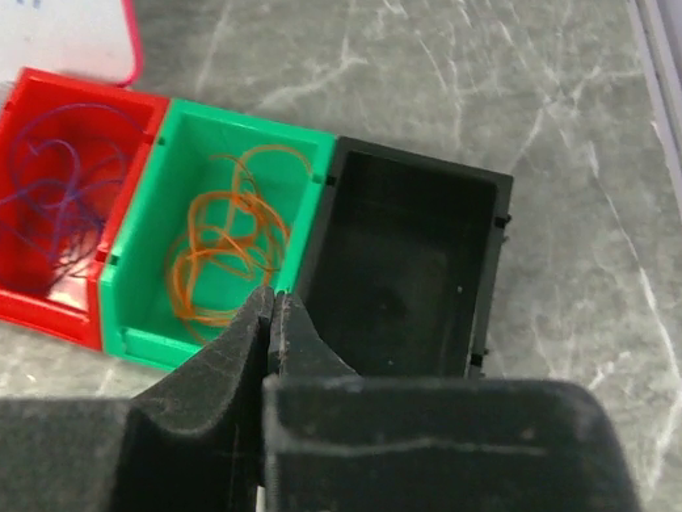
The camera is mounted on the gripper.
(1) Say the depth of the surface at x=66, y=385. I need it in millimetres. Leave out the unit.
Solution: 412
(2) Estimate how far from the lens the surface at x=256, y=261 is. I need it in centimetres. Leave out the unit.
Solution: 43.1
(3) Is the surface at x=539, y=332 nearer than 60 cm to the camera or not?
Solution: yes
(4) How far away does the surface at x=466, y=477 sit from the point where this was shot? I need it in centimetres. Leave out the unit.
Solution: 3.2
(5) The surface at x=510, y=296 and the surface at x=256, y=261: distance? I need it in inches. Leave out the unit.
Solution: 7.6
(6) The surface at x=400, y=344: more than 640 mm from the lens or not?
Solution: no
